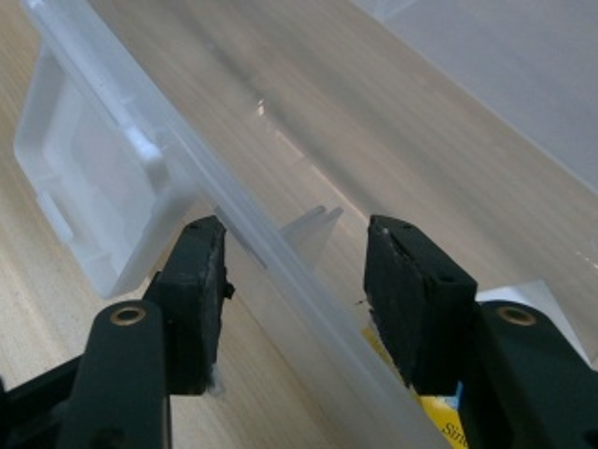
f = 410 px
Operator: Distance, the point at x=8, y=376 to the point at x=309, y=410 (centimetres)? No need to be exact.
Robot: approximately 12 cm
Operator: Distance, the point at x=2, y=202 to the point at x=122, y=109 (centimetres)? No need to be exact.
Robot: approximately 14 cm
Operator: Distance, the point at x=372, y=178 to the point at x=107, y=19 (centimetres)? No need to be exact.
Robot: approximately 18 cm
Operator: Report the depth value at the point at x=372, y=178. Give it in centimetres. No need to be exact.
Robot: approximately 20 cm
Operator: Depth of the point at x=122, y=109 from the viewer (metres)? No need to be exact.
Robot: approximately 0.08 m
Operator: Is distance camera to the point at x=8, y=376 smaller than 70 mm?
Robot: no
